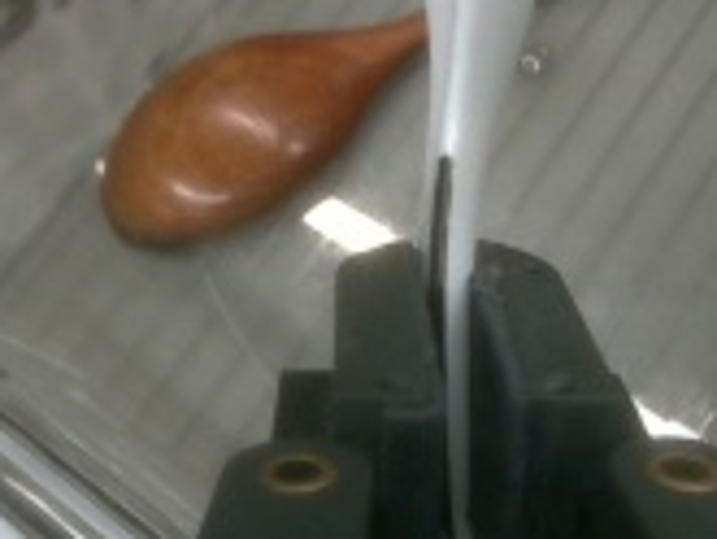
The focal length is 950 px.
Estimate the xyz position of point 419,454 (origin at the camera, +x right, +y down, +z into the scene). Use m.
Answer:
(0.005, 0.015, 0.075)

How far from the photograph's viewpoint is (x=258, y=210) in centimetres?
20.8

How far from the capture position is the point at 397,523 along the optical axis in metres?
0.07

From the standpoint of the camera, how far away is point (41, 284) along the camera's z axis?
0.22m

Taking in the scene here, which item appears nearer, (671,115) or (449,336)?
(449,336)

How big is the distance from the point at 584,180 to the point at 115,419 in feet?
0.38

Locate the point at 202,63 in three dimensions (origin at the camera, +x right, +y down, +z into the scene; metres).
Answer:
(-0.034, -0.046, 0.208)

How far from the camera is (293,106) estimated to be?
20.6 centimetres

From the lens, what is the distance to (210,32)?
0.755ft

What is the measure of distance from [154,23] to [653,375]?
13.5cm

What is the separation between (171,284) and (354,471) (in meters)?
0.15

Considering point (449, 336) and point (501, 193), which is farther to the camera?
point (501, 193)

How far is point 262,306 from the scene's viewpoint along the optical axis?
0.21 m

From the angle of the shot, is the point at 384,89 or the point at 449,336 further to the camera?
the point at 384,89

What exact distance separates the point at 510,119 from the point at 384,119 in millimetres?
29

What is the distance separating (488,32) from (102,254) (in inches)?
5.94

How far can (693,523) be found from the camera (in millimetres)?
63

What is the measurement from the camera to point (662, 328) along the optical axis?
0.20 meters

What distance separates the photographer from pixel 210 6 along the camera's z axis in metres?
0.23

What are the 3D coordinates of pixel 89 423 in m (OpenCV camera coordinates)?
(-0.058, 0.033, 0.205)

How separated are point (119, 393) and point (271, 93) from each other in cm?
7.3
